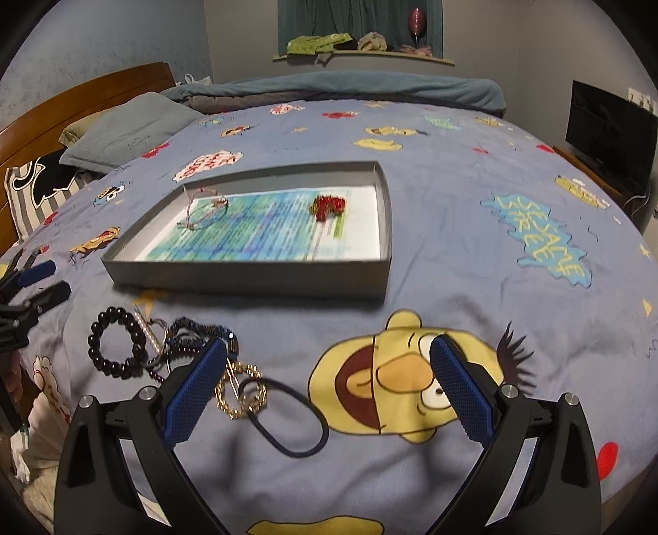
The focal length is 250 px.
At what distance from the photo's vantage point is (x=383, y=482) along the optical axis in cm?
10.0

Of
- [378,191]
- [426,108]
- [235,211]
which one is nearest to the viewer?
[378,191]

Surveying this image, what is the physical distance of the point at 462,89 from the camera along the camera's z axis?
820 mm

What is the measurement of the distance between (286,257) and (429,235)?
0.135 m

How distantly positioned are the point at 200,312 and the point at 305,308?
9.1 cm

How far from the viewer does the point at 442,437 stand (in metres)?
0.111

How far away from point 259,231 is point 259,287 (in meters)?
0.098

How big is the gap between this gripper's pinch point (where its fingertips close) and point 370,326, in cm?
4.3

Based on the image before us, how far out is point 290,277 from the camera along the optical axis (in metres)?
0.164

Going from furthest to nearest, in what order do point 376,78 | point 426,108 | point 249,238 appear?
point 376,78, point 426,108, point 249,238

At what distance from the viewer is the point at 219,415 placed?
0.455ft

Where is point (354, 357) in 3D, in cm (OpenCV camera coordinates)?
(1.8, 5.4, 15.1)

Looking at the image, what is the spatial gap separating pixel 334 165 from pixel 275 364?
0.788 feet

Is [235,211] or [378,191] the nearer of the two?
[378,191]

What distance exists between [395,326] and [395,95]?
1171 mm

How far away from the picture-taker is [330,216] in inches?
10.22

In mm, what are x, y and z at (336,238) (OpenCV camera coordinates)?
(10, -29, 229)

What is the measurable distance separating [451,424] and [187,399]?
5.37 inches

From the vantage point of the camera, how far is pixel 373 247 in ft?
0.693

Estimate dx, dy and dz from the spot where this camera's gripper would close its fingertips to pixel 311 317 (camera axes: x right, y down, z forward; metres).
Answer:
(-0.011, -0.004, 0.043)

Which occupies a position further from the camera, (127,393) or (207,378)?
(127,393)

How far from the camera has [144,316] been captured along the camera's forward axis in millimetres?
195

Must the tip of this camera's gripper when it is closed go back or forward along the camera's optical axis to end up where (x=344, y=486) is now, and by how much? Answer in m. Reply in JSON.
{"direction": "back", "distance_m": 0.028}

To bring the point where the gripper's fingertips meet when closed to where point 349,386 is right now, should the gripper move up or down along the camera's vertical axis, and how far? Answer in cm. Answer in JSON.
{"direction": "down", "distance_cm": 3.3}

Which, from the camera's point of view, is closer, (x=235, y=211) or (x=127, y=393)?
(x=127, y=393)

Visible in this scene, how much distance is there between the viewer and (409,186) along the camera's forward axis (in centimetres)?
30.0

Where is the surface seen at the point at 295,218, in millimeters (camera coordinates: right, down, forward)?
(-32, -56, 266)
